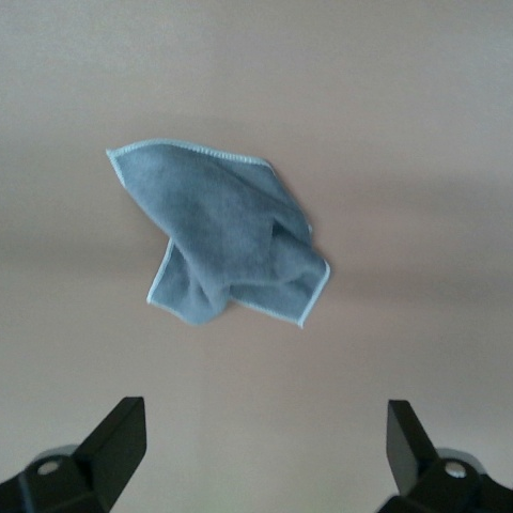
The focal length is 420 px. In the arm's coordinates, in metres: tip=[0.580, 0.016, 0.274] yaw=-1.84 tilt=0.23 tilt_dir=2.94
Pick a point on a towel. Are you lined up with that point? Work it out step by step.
Towel: pixel (238, 234)
Going straight down, the gripper lands at: (279, 235)
Gap right in the image ≈ -0.035 m
Gap up in the image ≈ 0.009 m
Image right, in the arm's axes = (cos(yaw), sin(yaw)) = (cos(-1.84), sin(-1.84)) = (-0.266, -0.964)
Image up, in the arm's axes = (-sin(yaw), cos(yaw)) = (0.964, -0.266)
Move = gap right · image right + gap up · image up = -0.035 · (-0.266, -0.964) + 0.009 · (0.964, -0.266) = (0.018, 0.031) m
New position = tip + move = (0.580, 0.016) + (0.018, 0.031) = (0.598, 0.047) m
Distance to move = √(0.018² + 0.031²) = 0.036 m
Lined up (within 0.02 m)? 0.036 ≥ 0.02, so no
